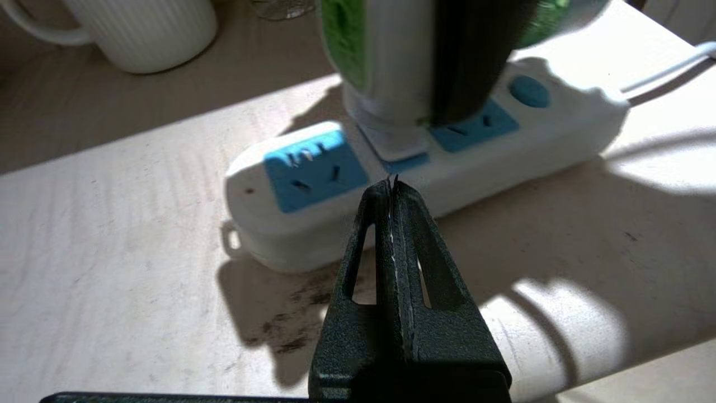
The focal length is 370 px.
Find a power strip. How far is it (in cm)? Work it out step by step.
Position in the image: (314, 184)
Edges: (233, 222), (625, 99)
Span in pixels = sqrt((625 - 233)^2 + (222 - 99)^2) = 411 px
True span ≈ 16.9 cm
Depth = focal length * true span / span in pixels = 370 * 16.9 / 411 = 15.2 cm
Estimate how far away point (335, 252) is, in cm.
15.5
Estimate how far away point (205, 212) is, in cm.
19.9
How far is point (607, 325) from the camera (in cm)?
14.1
